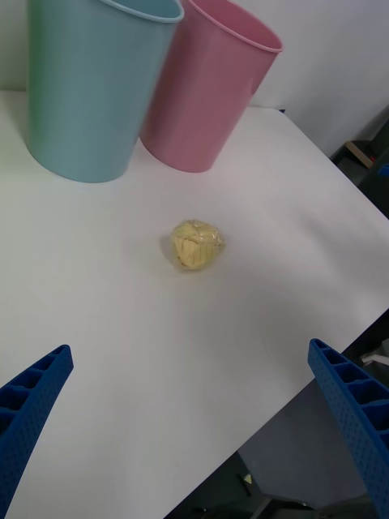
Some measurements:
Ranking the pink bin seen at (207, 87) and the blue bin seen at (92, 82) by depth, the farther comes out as the pink bin.
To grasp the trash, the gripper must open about 2.6in.
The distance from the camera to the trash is 15.5in.
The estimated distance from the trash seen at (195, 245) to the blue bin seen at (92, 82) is 8.3in.
